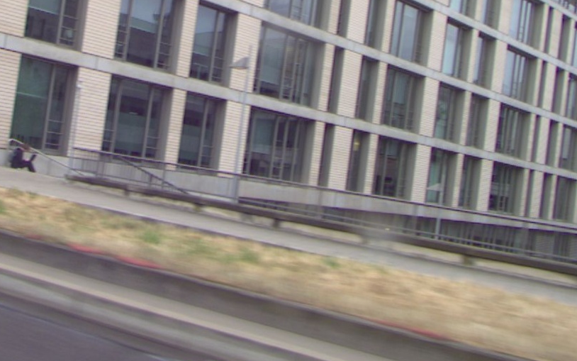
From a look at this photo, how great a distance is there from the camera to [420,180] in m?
41.6

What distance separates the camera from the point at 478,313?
7173 millimetres

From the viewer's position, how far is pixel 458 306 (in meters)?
7.23

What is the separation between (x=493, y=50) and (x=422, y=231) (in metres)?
34.5

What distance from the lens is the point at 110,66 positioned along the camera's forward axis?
24.9m

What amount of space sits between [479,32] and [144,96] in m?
24.4

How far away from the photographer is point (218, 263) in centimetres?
767

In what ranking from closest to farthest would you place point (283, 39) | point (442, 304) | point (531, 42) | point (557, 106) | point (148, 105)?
point (442, 304) < point (148, 105) < point (283, 39) < point (531, 42) < point (557, 106)

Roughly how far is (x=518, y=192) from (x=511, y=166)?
224cm

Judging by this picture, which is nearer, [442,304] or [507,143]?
[442,304]

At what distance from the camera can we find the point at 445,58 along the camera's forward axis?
44.7m

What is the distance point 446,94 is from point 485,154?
4401 millimetres

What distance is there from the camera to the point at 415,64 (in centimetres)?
4047

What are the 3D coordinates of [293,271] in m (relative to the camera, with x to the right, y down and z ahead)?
(0.03, 1.02, 8.50)

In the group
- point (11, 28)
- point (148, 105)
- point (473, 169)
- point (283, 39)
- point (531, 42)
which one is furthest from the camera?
point (531, 42)

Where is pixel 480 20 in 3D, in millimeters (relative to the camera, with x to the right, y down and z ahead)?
(11397, -9424, 44954)

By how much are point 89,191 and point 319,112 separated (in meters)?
18.1

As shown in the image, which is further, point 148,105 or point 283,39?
point 283,39

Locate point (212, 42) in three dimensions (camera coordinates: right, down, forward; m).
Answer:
(-3.21, -5.61, 29.27)

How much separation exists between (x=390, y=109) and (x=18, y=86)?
73.9 feet

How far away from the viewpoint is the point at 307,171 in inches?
1354

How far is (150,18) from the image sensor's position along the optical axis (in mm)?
26942
